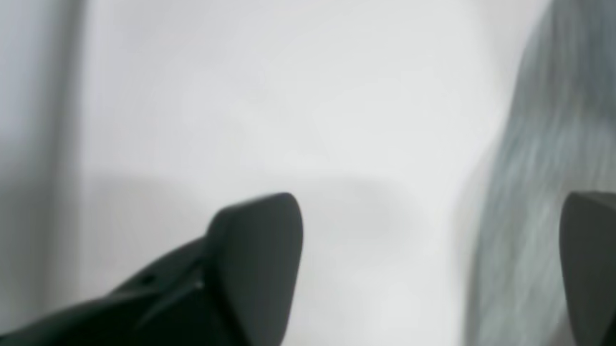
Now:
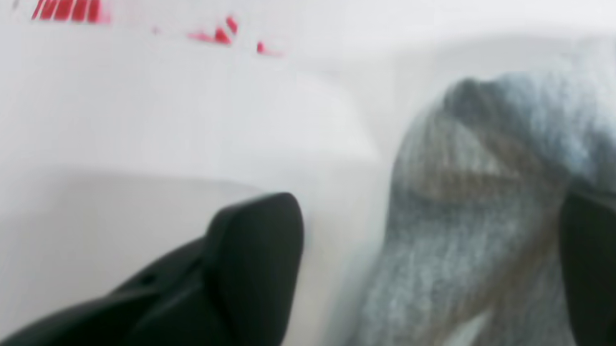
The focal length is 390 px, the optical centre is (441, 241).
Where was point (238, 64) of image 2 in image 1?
[447, 15]
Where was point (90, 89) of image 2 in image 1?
[359, 49]
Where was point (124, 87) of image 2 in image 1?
[378, 43]
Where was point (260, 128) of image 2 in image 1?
[465, 57]
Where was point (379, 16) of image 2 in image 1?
out of view
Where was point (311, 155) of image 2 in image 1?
[502, 70]
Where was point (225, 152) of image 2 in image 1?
[443, 77]
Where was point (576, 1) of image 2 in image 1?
out of view
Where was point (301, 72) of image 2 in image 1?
[490, 12]
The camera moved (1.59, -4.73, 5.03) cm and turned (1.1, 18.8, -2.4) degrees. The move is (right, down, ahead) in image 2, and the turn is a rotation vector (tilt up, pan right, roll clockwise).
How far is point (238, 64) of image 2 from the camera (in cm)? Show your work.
Match in image 1: (447, 15)
Lens distortion: small
Corrected for the turn = (447, 15) rotated by (-1.1, -18.8, 2.4) degrees = (326, 12)
Parallax in x = 326 - 238 = 88 px
Pixels from centre = 326 - 441 = -115 px
Depth = (focal length * move right - pixels from centre * move ahead) / parallax = (390 * 1.59 - (-115) * 5.03) / 88 = (620.1 - (-578.45)) / 88 = 1198.55 / 88 = 13.6 cm
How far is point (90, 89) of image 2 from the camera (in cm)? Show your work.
Match in image 1: (359, 49)
Lens distortion: too large to triangulate
Depth ≈ 12.6 cm
